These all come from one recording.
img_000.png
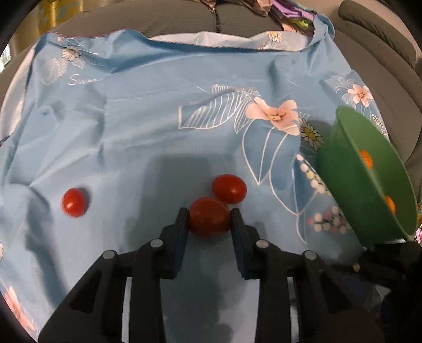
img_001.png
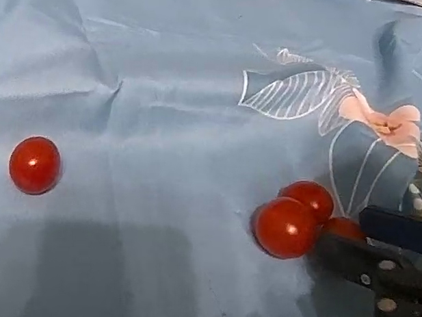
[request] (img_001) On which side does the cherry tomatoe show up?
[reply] Right.
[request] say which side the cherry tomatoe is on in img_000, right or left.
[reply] Left.
